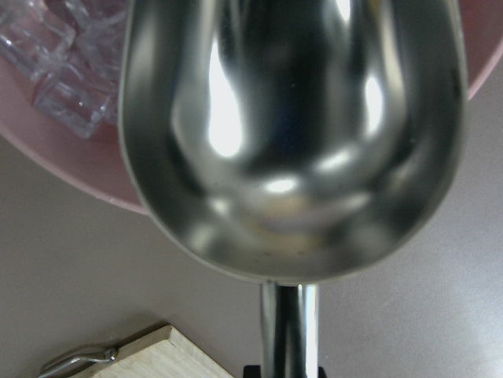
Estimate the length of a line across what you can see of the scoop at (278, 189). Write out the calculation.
Physical span ~ 10.7 cm
Edges: (138, 189), (449, 189)
Apparent span = 449 - 138 = 311 px
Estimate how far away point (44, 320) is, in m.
0.317
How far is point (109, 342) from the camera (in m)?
0.335
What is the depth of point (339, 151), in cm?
11.1
